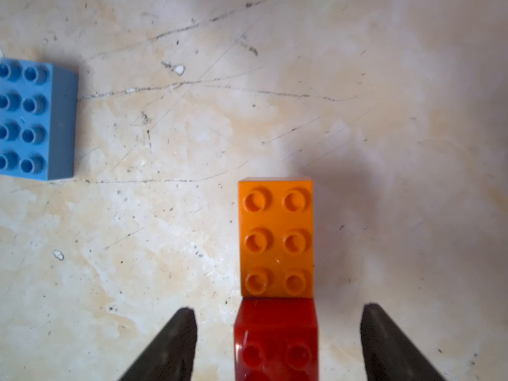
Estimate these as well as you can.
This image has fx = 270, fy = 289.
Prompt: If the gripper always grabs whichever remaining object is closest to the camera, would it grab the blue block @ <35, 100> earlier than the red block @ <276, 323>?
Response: No.

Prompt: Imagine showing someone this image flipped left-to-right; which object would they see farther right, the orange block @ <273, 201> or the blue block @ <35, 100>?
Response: The blue block.

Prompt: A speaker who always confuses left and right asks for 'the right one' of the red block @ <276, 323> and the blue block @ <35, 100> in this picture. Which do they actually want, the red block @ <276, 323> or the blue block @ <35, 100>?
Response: The blue block.

